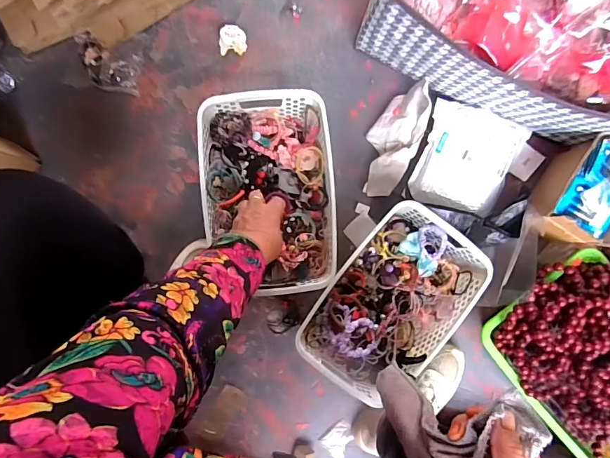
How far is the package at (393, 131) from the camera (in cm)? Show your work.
Endpoints: (426, 82), (364, 192)
Real size ≈ 21.0 cm
Size in the image = √((426 - 364)² + (192 - 82)²) = 126 px
Focal length ≈ 400 px
Depth = focal length · real size / size in the image = 400 · 21.0 / 126 = 66.7 cm
